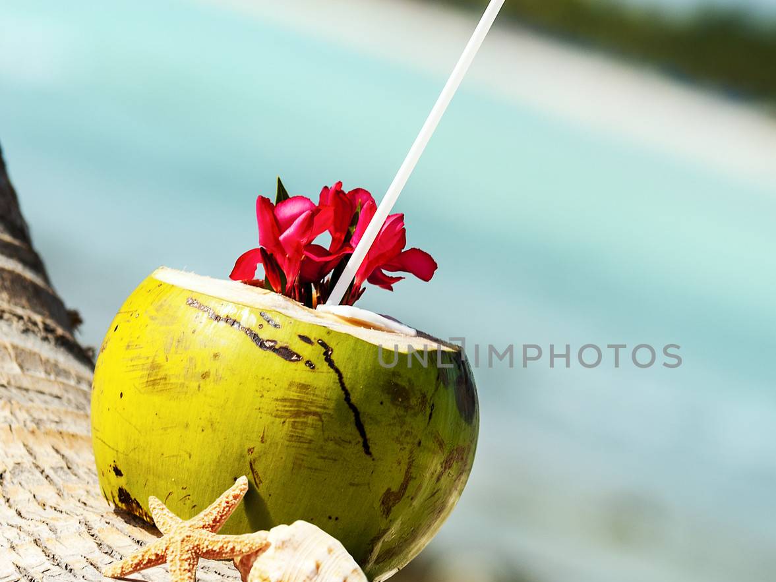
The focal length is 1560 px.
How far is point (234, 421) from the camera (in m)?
0.675
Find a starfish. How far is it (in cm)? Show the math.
Location: (191, 542)
Endpoints: (111, 577), (248, 489)
Size in pixels = sqrt((248 - 111)**2 + (577 - 489)**2) = 163 px
Actual size ~ 6.8 cm
Distance from the camera = focal length * actual size / size in pixels = 1560 * 6.8 / 163 = 65.1 cm
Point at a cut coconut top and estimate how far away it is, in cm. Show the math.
Location: (298, 312)
Endpoints: (153, 273), (457, 349)
Size in pixels = sqrt((457 - 153)**2 + (349 - 273)**2) = 313 px
Actual size ~ 14.0 cm
Distance from the camera = focal length * actual size / size in pixels = 1560 * 14.0 / 313 = 69.8 cm
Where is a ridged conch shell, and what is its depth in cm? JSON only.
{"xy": [314, 581], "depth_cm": 63.3}
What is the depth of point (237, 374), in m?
0.675
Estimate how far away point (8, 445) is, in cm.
82.6
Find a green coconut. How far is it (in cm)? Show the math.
Location: (282, 417)
Endpoints: (95, 370), (472, 465)
Size in pixels = sqrt((472 - 95)**2 + (465 - 370)**2) = 389 px
Actual size ~ 17.1 cm
Distance from the camera = focal length * actual size / size in pixels = 1560 * 17.1 / 389 = 68.6 cm
